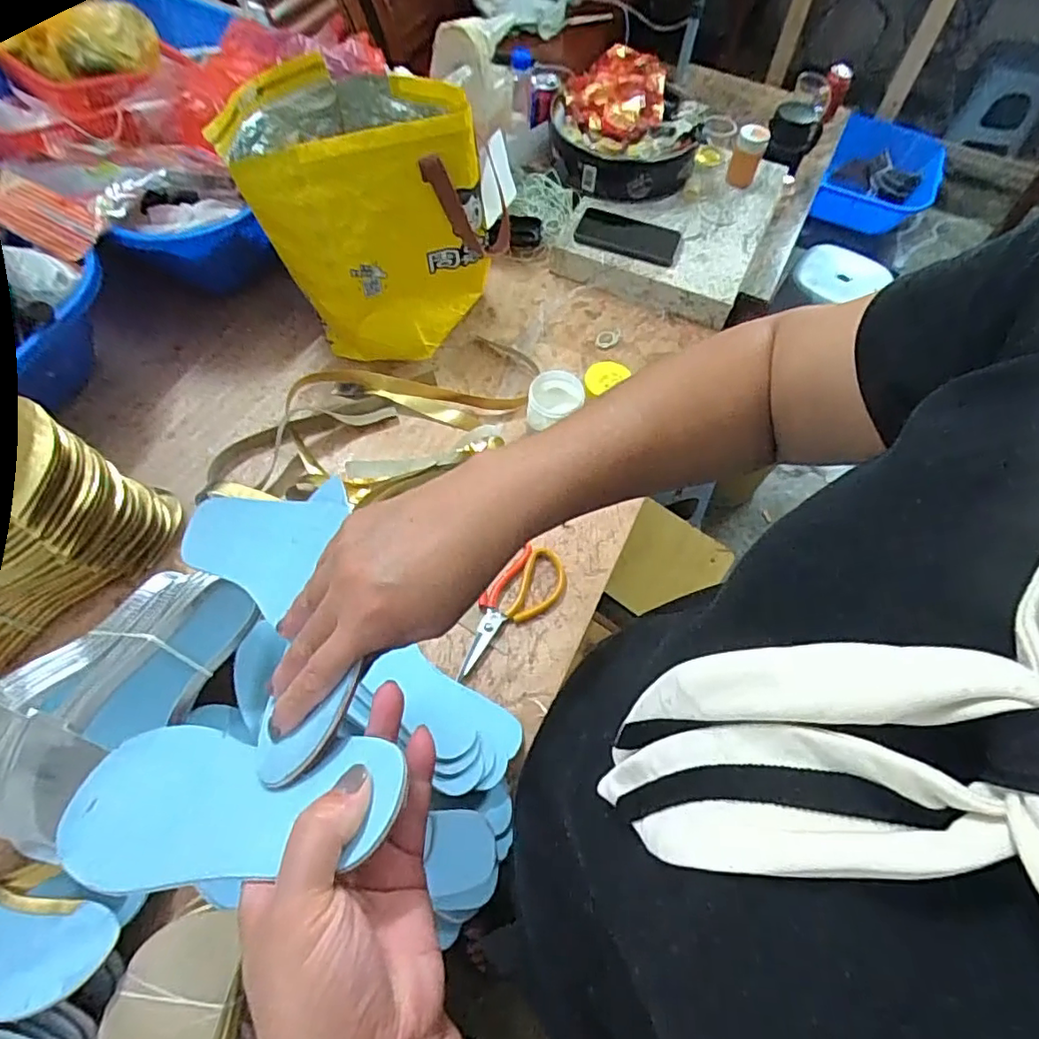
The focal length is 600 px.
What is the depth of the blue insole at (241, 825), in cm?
30.8
